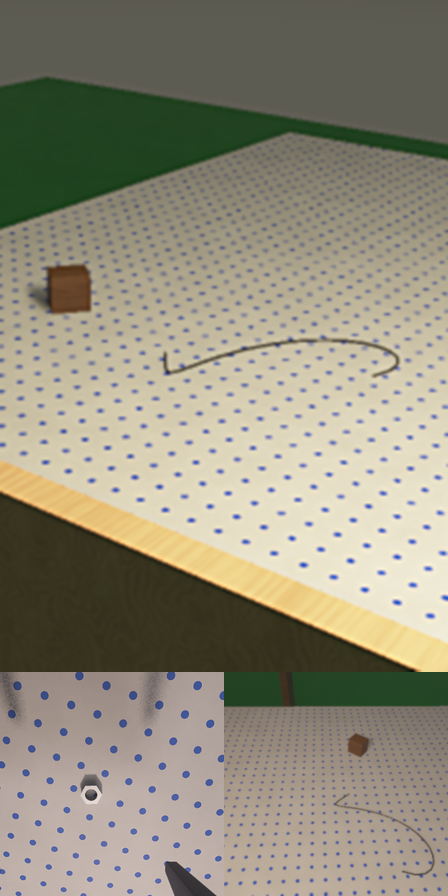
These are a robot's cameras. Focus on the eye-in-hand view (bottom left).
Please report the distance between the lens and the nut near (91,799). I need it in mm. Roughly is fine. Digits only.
200
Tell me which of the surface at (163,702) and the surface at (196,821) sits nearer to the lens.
surface at (163,702)
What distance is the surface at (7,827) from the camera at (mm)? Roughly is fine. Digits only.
211
